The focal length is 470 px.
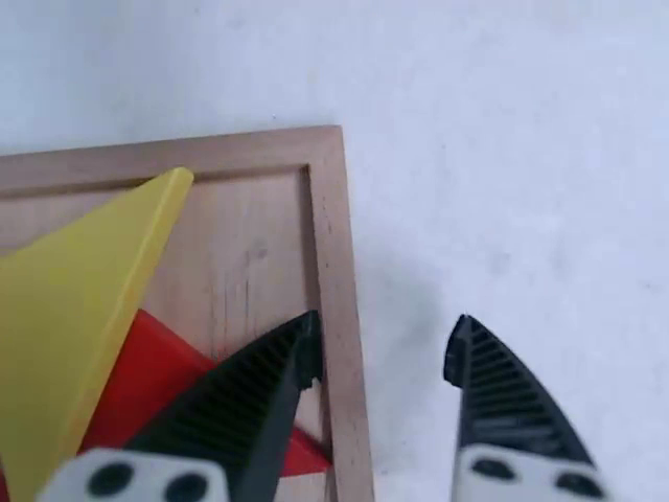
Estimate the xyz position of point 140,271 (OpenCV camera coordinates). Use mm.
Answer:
(-54, 5, 125)

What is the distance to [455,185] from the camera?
13.8 cm

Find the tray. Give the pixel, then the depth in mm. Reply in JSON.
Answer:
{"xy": [328, 263], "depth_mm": 134}

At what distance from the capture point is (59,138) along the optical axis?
0.14 meters

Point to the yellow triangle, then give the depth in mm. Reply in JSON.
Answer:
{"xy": [85, 314], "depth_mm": 123}

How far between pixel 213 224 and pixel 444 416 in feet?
0.29

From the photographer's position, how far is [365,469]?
139 millimetres

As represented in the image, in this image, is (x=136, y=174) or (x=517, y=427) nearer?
(x=517, y=427)

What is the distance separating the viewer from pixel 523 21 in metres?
0.14

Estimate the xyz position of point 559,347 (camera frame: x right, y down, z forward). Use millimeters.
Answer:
(62, 28, 138)

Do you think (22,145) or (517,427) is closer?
(517,427)

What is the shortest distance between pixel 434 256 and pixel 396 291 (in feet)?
0.05

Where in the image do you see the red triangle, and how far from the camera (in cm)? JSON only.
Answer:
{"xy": [157, 383], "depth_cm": 13.2}

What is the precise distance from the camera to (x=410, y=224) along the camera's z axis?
0.14 m

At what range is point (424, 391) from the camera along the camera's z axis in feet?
0.45

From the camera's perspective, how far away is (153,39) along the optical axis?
0.14 metres

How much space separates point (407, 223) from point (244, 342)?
5.9 cm

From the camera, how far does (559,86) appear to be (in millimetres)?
137

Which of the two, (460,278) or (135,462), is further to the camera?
(460,278)
